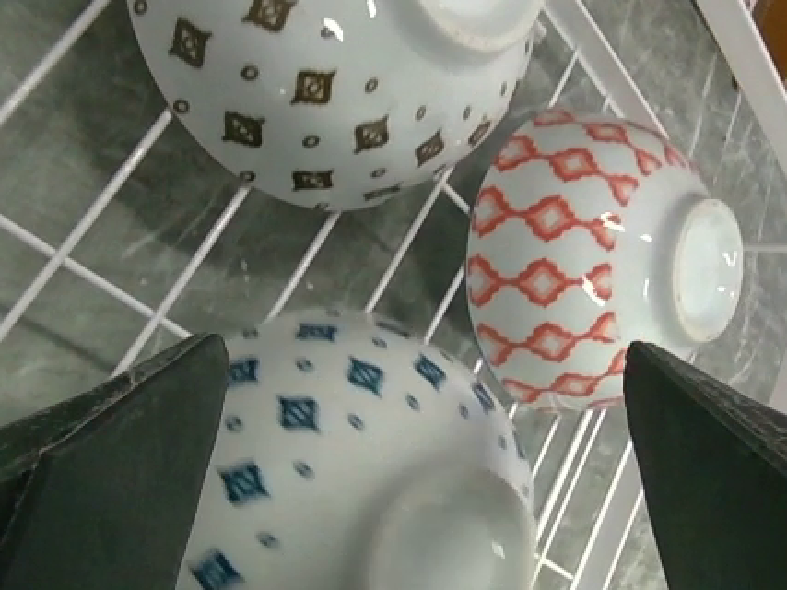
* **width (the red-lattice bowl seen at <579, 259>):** 10 cm
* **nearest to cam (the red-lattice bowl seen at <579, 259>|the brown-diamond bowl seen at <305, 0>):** the brown-diamond bowl
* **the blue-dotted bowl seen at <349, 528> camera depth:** 14 cm
